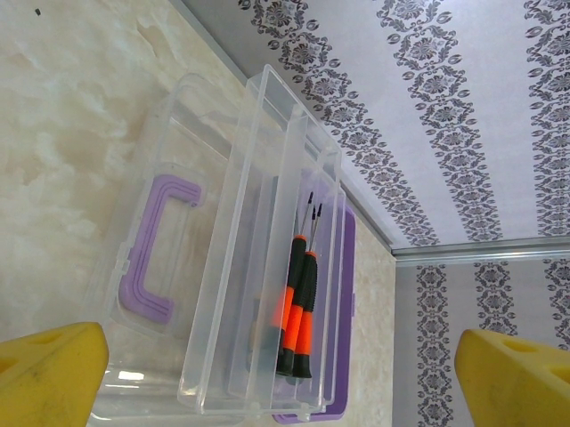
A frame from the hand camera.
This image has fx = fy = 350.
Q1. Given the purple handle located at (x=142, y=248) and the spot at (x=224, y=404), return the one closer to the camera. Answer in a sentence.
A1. In the depth comparison of the purple handle located at (x=142, y=248) and the spot at (x=224, y=404), the closer one is the spot at (x=224, y=404).

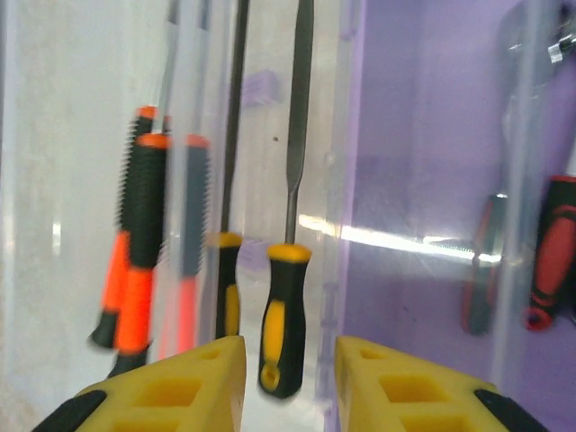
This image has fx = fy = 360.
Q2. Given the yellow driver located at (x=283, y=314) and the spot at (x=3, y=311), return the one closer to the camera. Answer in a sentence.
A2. In the depth comparison of the yellow driver located at (x=283, y=314) and the spot at (x=3, y=311), the closer one is the yellow driver located at (x=283, y=314).

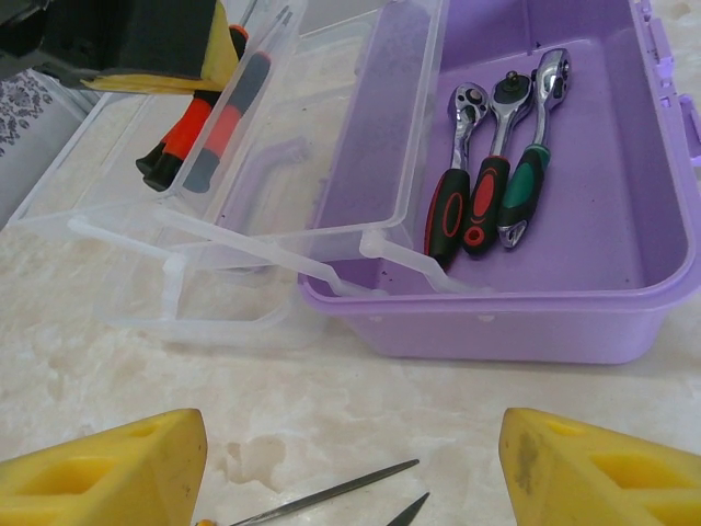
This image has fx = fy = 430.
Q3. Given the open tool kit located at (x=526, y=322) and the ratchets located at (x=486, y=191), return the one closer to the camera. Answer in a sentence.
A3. In the depth comparison of the open tool kit located at (x=526, y=322) and the ratchets located at (x=486, y=191), the closer one is the open tool kit.

